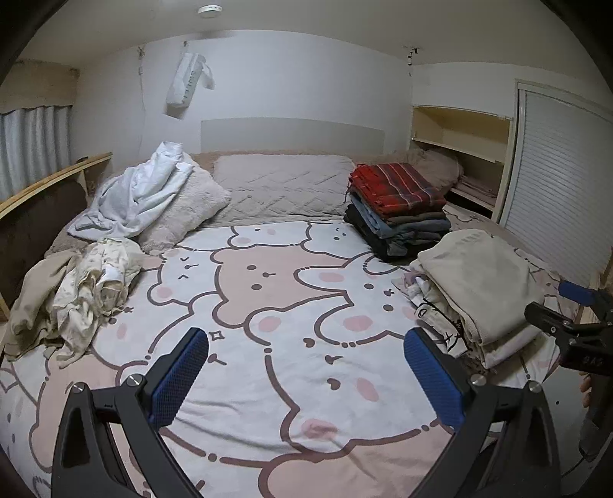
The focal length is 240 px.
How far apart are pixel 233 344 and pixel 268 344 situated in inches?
2.53

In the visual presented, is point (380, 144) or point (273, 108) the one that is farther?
point (380, 144)

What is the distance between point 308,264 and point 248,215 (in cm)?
34.8

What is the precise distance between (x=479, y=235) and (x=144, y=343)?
28.86 inches

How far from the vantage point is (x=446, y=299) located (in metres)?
0.35

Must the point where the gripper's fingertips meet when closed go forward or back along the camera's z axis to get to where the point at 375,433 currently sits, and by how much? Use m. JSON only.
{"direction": "forward", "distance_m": 0.116}

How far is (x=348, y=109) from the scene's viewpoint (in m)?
1.20

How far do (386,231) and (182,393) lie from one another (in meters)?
0.61

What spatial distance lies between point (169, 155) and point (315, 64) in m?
0.99

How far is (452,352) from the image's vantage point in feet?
1.08

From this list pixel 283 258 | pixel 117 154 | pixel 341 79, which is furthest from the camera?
pixel 341 79

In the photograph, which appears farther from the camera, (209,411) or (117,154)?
(117,154)

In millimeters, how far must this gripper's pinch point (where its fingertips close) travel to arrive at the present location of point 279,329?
316

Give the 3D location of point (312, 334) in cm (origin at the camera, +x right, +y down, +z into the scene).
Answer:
(2.1, 13.4, 42.0)

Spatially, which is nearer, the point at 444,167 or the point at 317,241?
the point at 317,241

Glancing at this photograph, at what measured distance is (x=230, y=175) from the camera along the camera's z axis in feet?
2.92

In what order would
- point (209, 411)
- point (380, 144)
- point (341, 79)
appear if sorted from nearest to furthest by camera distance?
point (209, 411), point (341, 79), point (380, 144)

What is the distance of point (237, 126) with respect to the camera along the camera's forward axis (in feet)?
3.56

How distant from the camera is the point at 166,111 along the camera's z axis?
0.90 m

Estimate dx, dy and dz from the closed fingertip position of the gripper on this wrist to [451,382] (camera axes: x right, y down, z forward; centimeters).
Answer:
(5.7, 1.1, -6.4)

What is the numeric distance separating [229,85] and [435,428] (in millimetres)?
1483

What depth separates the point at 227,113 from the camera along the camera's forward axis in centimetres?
102.6

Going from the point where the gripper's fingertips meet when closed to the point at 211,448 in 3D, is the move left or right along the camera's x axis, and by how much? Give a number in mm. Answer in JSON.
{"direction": "left", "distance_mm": 118}

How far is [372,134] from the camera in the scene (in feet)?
4.35

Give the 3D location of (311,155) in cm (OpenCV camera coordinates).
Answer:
(4.8, -51.8, 106.3)

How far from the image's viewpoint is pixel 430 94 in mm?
1067

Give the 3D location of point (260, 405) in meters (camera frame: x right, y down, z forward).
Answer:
(-0.059, 0.208, 0.290)
